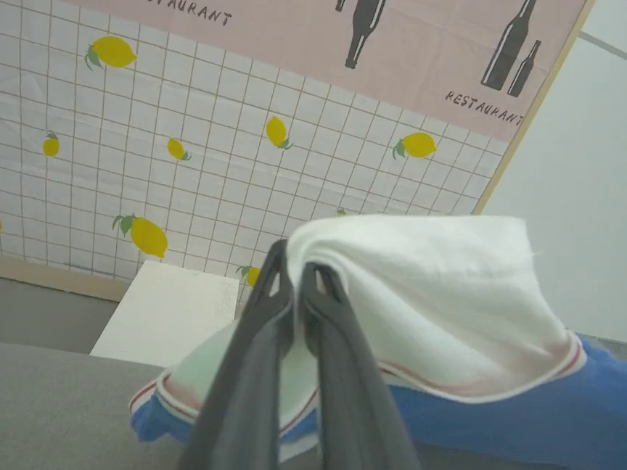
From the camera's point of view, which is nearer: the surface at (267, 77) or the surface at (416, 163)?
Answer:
The surface at (267, 77).
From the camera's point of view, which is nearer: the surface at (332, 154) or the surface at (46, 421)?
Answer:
The surface at (46, 421).
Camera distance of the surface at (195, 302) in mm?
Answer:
712 mm.
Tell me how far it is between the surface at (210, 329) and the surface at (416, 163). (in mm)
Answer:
526 mm.
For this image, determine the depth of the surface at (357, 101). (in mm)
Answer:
665 mm.
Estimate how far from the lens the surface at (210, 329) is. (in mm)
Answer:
661 mm.
